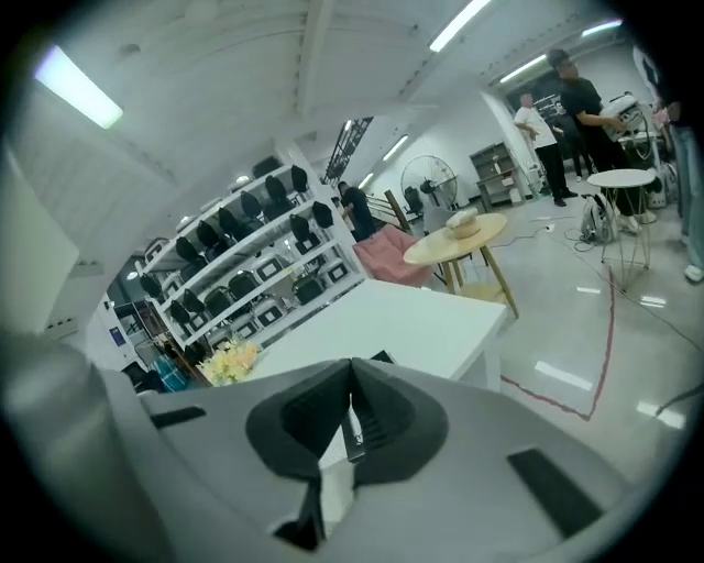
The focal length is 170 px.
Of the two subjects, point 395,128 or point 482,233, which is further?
point 395,128

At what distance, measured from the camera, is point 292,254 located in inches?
62.74

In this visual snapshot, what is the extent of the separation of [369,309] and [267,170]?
1663mm

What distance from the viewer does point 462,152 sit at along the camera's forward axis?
2671mm

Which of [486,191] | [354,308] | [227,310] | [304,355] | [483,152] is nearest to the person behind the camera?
[304,355]

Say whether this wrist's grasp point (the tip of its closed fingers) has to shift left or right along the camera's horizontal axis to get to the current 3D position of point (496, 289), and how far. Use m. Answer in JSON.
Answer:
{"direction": "right", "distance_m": 0.934}

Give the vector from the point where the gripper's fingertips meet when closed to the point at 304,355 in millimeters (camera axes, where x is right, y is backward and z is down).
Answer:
(-134, -353, 178)

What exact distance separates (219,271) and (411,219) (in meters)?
5.014

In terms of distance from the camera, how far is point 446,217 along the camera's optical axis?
5.585 feet

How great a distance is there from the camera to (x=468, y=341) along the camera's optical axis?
0.222 m

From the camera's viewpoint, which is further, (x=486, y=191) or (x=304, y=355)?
(x=486, y=191)

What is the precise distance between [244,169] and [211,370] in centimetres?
261.4

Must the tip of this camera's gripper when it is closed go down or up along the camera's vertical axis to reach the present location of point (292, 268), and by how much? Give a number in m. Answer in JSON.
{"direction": "up", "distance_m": 0.139}

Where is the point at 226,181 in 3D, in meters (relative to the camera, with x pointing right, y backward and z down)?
(-1.810, -1.854, -1.397)

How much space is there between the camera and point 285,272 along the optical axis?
55.44 inches

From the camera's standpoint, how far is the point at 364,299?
0.606 metres

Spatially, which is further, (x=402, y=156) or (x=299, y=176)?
(x=402, y=156)

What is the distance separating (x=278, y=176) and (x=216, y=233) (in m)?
0.775

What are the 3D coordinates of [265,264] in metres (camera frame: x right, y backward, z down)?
(-0.820, -1.481, -0.135)

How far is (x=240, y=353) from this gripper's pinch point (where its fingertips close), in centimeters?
64.1

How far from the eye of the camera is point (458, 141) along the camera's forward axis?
2.578 m

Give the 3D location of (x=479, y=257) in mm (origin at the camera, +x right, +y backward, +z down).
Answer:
(1692, -1874, -275)

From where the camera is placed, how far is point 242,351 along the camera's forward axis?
54.3 centimetres

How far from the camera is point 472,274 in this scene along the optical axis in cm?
171.9

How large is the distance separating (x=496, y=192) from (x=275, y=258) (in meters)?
4.336

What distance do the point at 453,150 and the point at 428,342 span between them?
14.614 ft

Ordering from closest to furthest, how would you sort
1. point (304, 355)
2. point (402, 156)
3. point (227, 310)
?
1. point (304, 355)
2. point (227, 310)
3. point (402, 156)
